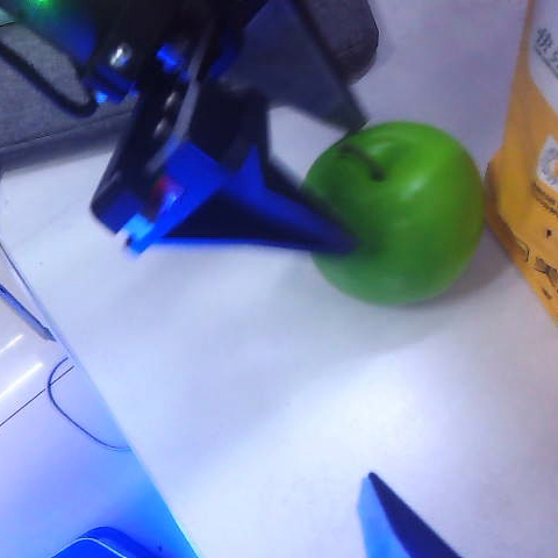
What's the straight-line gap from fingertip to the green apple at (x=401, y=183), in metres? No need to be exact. Approximately 0.16 metres
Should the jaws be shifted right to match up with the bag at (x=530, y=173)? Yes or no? Yes
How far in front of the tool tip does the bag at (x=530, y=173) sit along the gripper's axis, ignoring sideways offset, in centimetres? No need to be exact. Approximately 13 centimetres
